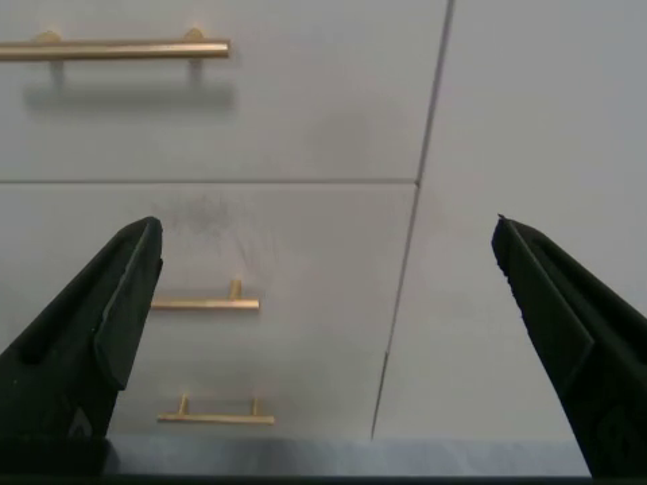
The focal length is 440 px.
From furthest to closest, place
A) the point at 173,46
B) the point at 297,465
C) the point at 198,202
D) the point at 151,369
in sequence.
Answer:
the point at 297,465 > the point at 151,369 > the point at 198,202 > the point at 173,46

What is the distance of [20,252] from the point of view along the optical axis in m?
0.374

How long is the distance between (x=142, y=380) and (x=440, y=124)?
46.5cm

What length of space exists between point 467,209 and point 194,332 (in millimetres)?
300

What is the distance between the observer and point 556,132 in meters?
0.305

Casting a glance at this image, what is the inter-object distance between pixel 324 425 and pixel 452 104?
49.4cm

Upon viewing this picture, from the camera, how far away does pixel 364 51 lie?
26.3 centimetres

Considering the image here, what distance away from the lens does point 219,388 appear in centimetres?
54.6

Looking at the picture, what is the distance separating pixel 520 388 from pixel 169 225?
0.477 metres

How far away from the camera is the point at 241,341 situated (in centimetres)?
47.3

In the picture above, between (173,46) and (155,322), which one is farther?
(155,322)

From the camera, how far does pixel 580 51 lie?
0.266 m

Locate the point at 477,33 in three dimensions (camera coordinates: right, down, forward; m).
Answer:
(0.090, -0.123, 0.257)

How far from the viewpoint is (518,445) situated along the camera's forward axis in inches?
28.36

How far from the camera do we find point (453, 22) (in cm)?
25.3

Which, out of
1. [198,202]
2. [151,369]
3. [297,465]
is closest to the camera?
[198,202]

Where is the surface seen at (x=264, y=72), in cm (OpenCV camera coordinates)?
(-3.7, -10.7, 26.9)

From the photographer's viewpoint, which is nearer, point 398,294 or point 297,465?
point 398,294

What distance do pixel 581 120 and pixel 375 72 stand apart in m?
0.145

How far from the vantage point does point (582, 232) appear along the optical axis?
371 mm

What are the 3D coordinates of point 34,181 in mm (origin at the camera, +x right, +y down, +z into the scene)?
(-224, -48, 321)

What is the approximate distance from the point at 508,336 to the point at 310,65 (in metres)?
0.363

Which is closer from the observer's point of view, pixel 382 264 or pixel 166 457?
pixel 382 264
